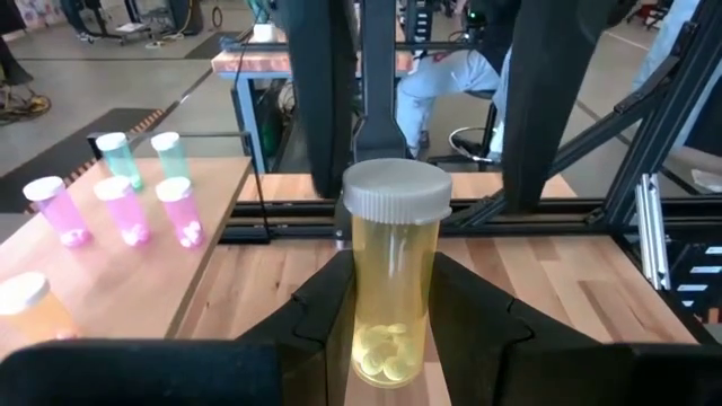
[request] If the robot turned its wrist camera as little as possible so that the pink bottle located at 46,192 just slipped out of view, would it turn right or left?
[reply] right
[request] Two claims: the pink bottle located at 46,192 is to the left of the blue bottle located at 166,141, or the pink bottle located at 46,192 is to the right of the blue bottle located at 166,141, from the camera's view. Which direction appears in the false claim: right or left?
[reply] right
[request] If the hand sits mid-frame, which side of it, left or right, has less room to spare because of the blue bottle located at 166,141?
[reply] left
